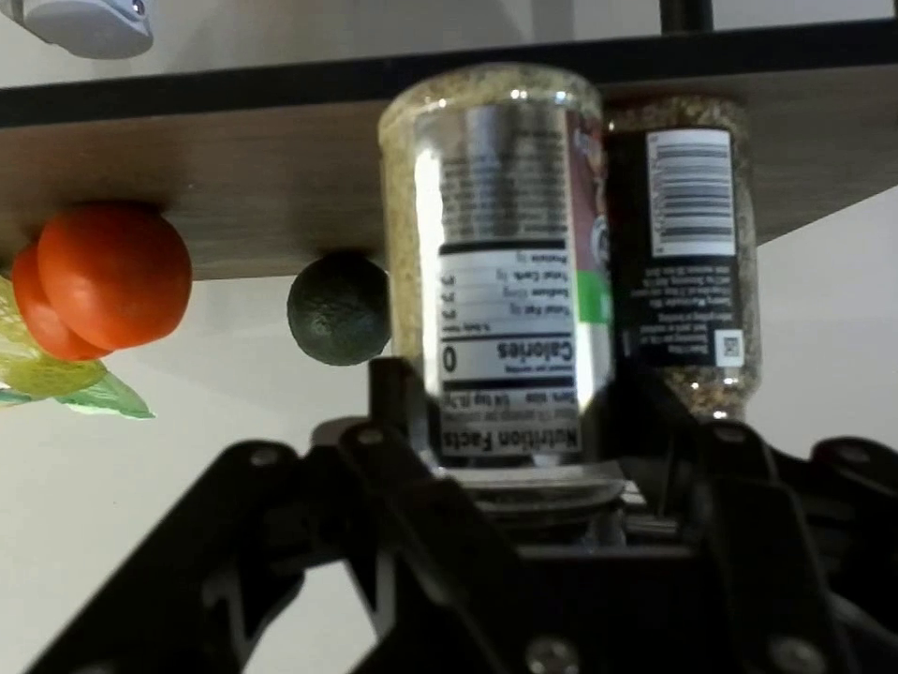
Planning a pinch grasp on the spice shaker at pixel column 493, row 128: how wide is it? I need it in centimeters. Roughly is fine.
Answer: 5 centimeters
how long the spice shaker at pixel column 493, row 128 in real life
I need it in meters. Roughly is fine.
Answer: 0.10 meters
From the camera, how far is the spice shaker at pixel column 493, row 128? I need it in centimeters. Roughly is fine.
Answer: 15 centimeters
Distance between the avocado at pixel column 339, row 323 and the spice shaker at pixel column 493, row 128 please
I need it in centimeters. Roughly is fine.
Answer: 24 centimeters
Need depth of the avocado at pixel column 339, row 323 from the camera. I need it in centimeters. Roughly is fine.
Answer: 38 centimeters
